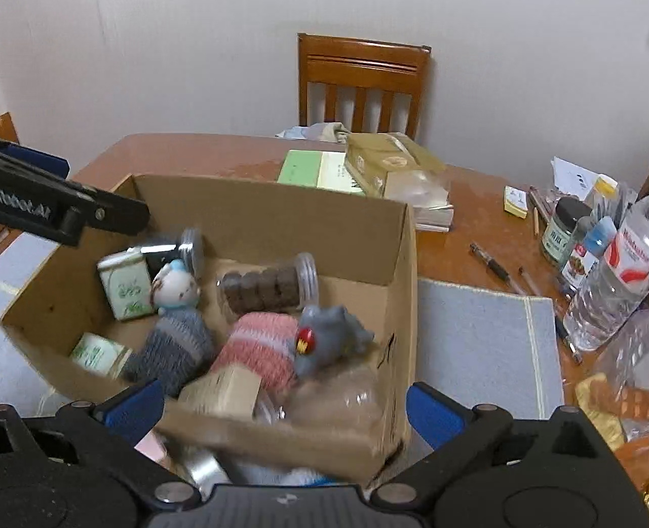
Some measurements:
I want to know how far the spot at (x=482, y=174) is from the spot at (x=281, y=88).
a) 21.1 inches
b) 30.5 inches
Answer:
b
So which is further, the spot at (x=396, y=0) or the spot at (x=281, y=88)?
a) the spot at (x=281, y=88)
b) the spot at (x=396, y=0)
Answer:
a
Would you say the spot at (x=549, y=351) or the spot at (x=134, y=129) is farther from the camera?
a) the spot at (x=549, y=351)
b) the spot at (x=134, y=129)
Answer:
b
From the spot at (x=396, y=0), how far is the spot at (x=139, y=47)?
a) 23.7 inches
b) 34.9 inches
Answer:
b
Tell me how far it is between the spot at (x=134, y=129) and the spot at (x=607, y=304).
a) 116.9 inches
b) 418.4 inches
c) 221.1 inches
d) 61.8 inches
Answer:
d
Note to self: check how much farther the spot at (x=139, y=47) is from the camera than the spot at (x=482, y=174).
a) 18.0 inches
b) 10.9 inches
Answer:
a
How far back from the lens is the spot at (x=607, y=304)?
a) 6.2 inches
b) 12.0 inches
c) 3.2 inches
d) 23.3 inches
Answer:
b
